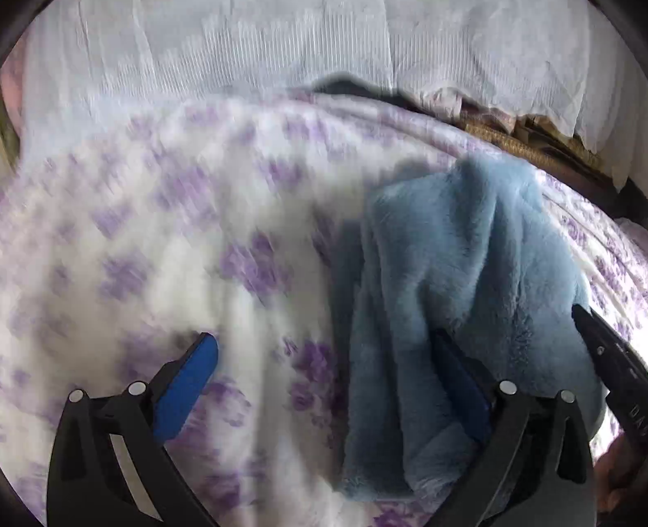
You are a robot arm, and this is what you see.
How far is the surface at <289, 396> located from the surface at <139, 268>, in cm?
about 12.0 centimeters

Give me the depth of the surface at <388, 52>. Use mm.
about 334 millimeters

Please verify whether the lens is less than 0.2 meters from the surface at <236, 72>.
no

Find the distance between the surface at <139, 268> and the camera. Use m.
about 0.129 meters

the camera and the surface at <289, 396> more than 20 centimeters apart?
no

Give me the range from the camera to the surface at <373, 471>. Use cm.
about 7.7 centimeters

